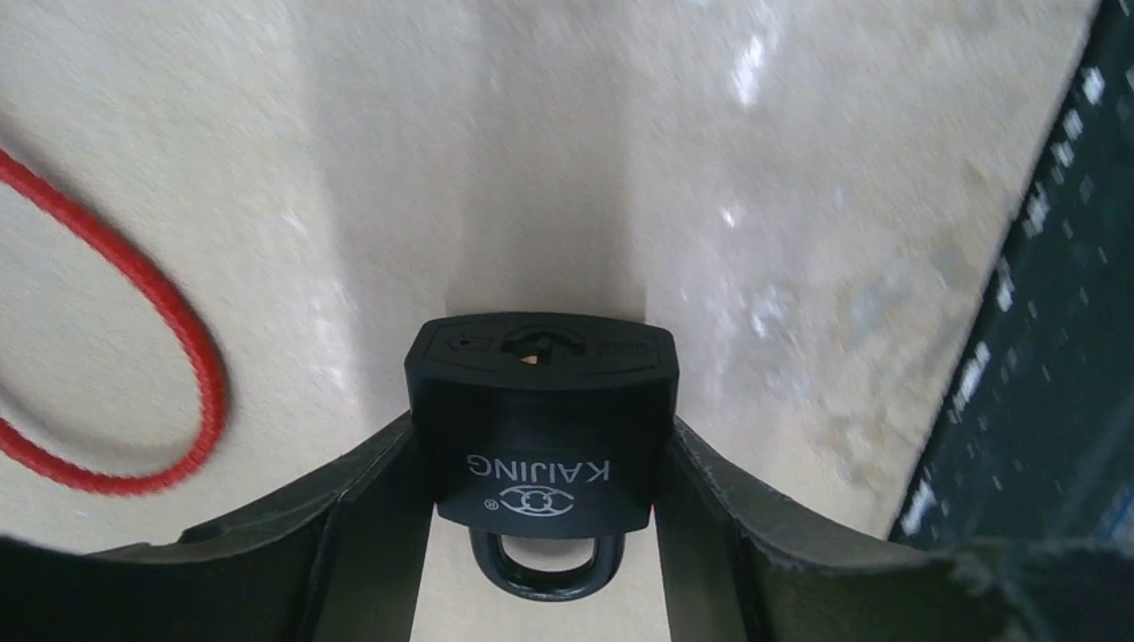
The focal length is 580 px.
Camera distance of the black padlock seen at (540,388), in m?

0.111

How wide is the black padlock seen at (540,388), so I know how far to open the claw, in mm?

50

